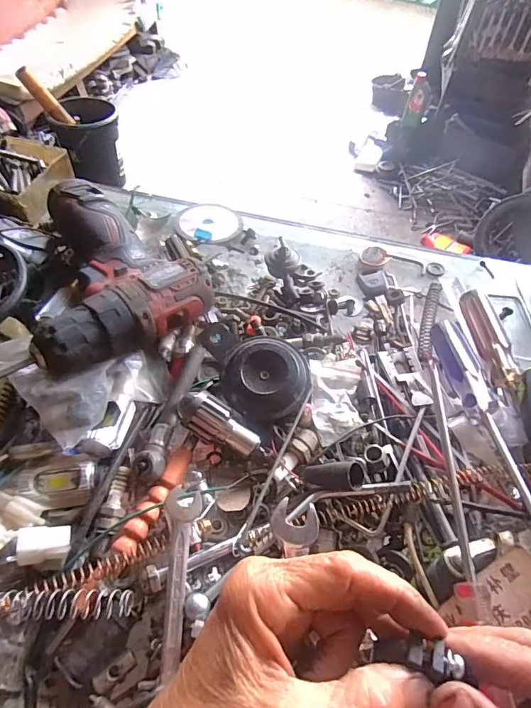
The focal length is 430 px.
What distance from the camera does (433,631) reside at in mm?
171

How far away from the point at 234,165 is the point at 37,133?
104.1cm

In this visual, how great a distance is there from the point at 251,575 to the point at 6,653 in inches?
6.68

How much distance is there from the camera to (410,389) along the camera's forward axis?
1.146ft

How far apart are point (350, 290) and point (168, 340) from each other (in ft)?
0.627

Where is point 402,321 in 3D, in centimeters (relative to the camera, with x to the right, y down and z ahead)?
(13.0, -3.1, 41.0)

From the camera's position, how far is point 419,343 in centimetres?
39.6

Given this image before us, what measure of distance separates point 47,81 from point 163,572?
2639mm

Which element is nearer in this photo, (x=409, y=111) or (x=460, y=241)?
(x=460, y=241)

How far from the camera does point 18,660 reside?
0.242 m

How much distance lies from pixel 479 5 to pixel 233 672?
274.6 cm

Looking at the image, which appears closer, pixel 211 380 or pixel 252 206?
pixel 211 380

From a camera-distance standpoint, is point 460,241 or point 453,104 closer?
point 460,241

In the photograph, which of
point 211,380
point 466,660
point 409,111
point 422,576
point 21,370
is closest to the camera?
point 466,660

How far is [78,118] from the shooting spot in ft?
6.895

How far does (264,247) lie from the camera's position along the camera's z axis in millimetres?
470

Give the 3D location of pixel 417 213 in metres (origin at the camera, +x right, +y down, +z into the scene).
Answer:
(0.785, -0.726, 2.226)

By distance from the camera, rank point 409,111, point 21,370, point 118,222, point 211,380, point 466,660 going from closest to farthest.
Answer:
point 466,660 → point 21,370 → point 211,380 → point 118,222 → point 409,111

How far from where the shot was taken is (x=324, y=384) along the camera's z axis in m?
0.339

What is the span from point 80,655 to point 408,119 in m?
2.638

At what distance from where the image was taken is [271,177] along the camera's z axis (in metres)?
2.398

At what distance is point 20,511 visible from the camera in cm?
26.8

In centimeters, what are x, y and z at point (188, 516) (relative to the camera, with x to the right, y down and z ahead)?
(-4.8, 10.2, 27.0)
